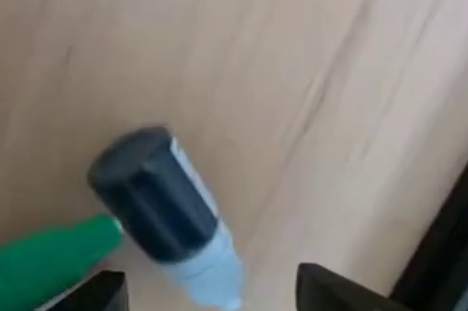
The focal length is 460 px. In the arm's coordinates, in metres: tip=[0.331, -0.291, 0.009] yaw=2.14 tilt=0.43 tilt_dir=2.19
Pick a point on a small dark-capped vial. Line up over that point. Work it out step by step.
Small dark-capped vial: pixel (160, 214)
Going straight down, the gripper lands at: (201, 271)
Error right in the picture ~ -0.020 m
Error up in the picture ~ 0.025 m
Picture right, in the arm's axes = (cos(yaw), sin(yaw)) = (cos(2.14), sin(2.14)) = (-0.539, 0.842)
Picture up, in the arm's axes = (-sin(yaw), cos(yaw)) = (-0.842, -0.539)
Move = error right * picture right + error up * picture up = -0.020 * (-0.539, 0.842) + 0.025 * (-0.842, -0.539) = (-0.010, -0.030) m
New position = tip + move = (0.331, -0.291) + (-0.010, -0.030) = (0.321, -0.321) m
Length of the move = sqrt((-0.010)**2 + (-0.030)**2) = 0.032 m
Lined up before moving (within 0.02 m)? 0.032 >= 0.02, so no
